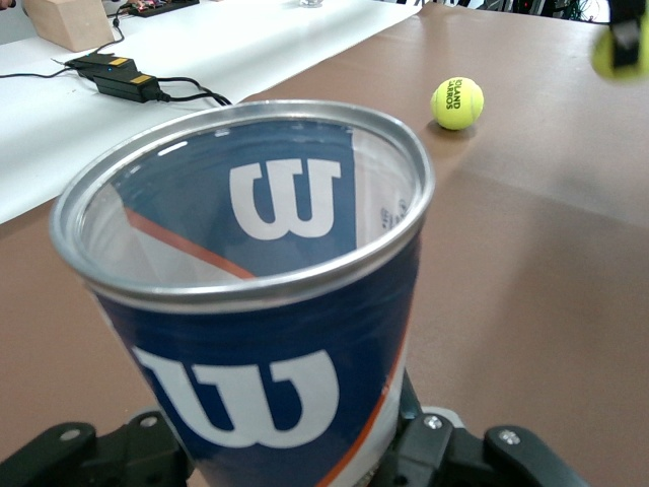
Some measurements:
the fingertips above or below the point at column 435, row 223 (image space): Below
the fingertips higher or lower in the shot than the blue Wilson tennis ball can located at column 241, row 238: Lower
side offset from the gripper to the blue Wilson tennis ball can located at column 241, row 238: Left by 2.1 centimeters
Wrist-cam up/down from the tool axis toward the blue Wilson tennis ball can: Up
